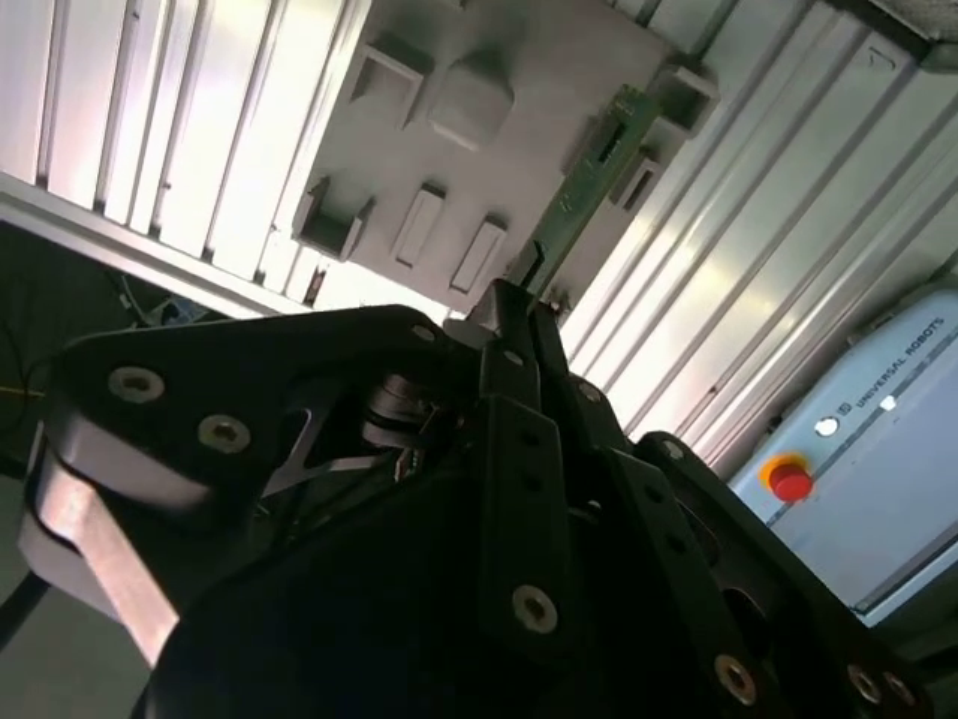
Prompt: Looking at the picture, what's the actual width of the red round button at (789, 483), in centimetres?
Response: 3.0 centimetres

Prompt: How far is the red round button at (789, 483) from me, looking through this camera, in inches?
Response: 17.5 inches

